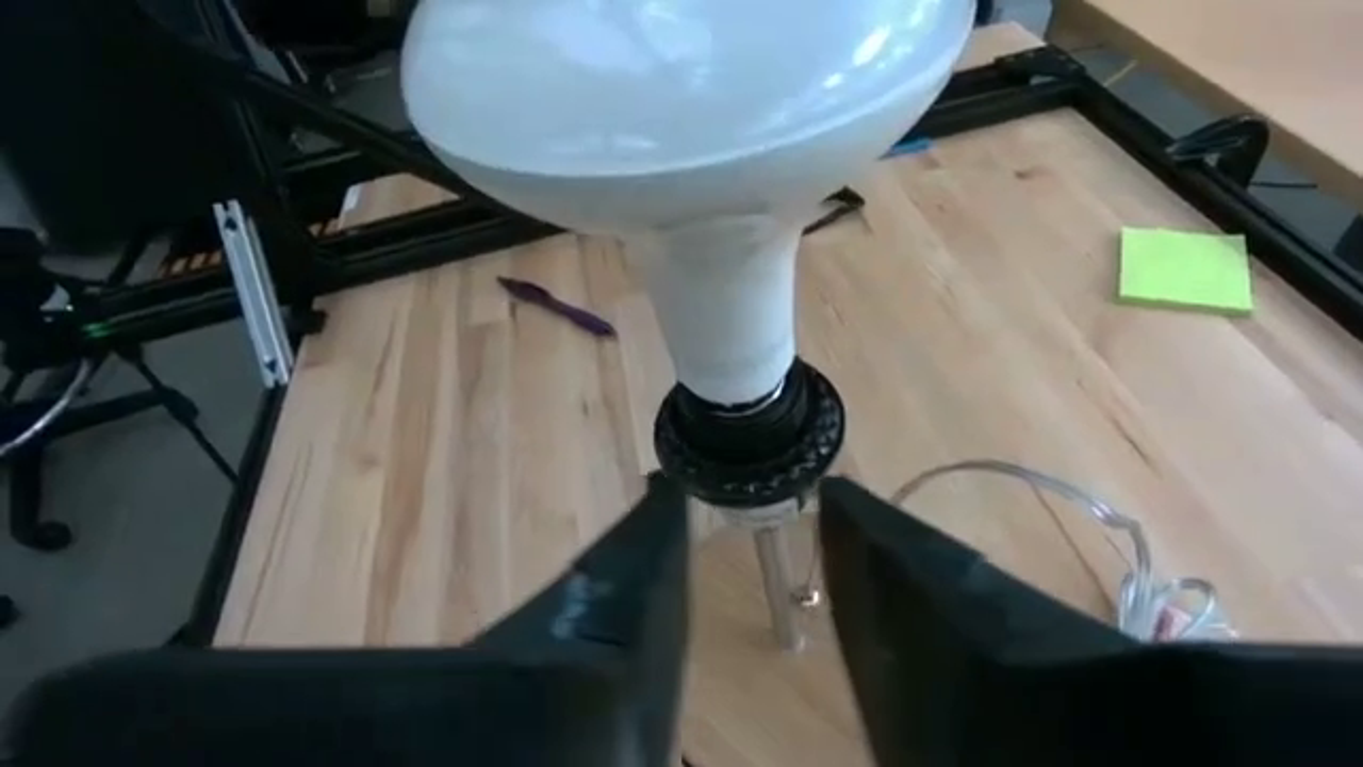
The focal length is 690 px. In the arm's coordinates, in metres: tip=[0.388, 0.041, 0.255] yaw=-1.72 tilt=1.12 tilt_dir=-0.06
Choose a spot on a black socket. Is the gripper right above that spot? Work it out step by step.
Black socket: at (748, 435)
Spot straight below the gripper: below the picture
Offset right in the picture ≈ -0.007 m
Offset up in the picture ≈ 0.064 m
Picture right, in the arm's axes = (cos(yaw), sin(yaw)) = (cos(-1.72), sin(-1.72)) = (-0.149, -0.989)
Picture up, in the arm's axes = (-sin(yaw), cos(yaw)) = (0.989, -0.149)
Move = offset right × picture right + offset up × picture up = -0.007 × (-0.149, -0.989) + 0.064 × (0.989, -0.149) = (0.064, -0.003) m
Target = tip + move = (0.388, 0.041) + (0.064, -0.003) = (0.452, 0.038) m
Length of the move = √(0.064² + (-0.003)²) = 0.064 m
Lined up (within 0.02 m)? 0.064 ≥ 0.02, so no
